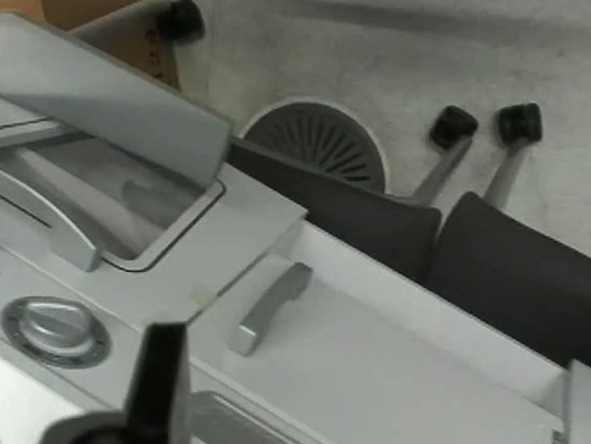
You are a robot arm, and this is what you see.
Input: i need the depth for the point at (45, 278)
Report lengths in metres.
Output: 0.50
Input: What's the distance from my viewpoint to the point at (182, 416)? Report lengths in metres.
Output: 0.14
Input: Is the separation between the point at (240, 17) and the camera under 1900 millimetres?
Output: yep
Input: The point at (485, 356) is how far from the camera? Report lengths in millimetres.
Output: 707
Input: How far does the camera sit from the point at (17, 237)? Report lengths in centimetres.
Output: 52
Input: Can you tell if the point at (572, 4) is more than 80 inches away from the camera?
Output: nope
